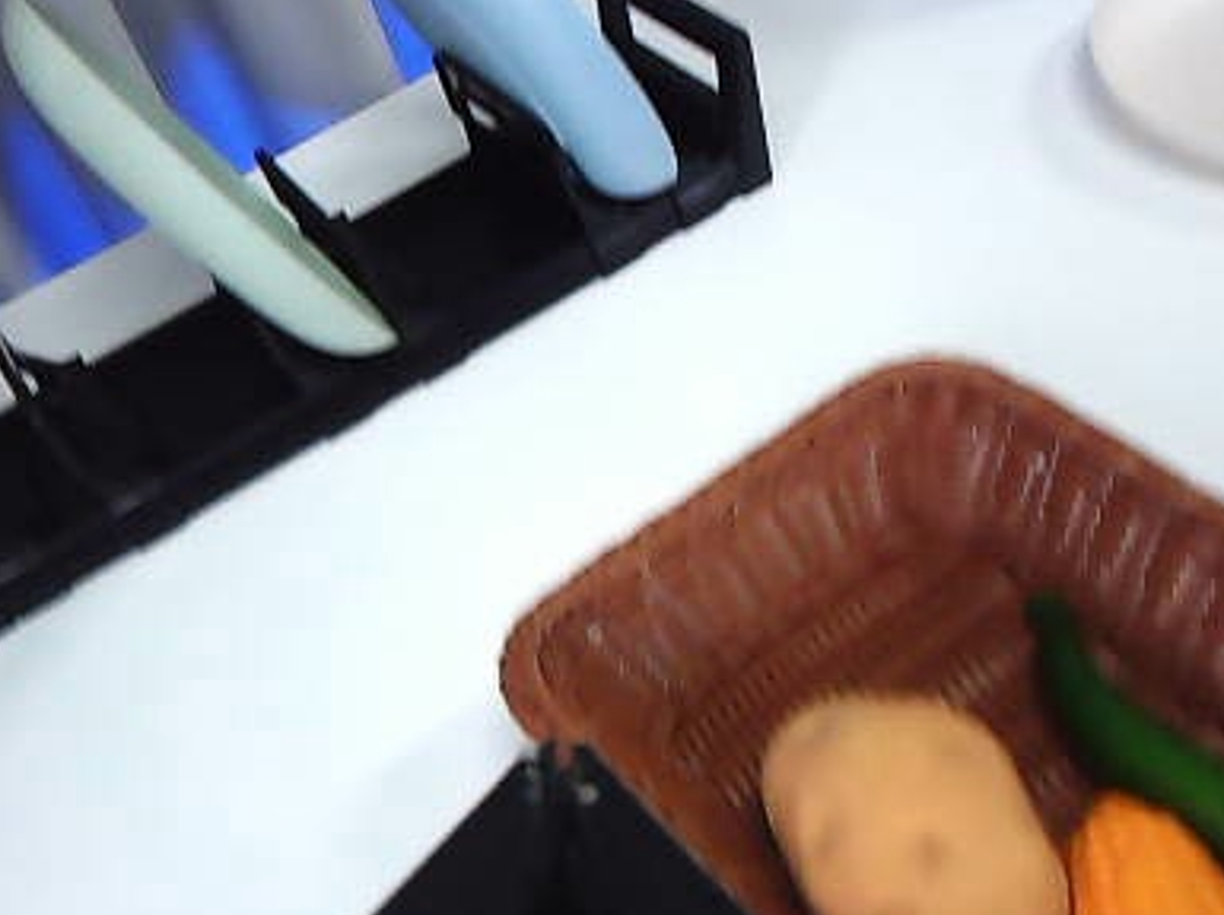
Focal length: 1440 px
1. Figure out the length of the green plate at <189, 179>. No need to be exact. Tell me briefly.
18 cm, roughly.
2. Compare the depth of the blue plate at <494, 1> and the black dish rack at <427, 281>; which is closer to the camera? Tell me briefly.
The blue plate.
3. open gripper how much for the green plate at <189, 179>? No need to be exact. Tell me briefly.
Close to 4 cm.
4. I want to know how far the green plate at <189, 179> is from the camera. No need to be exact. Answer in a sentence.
The camera is 50 cm from the green plate at <189, 179>.
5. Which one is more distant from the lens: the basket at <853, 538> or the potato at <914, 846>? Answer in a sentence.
It would be the basket.
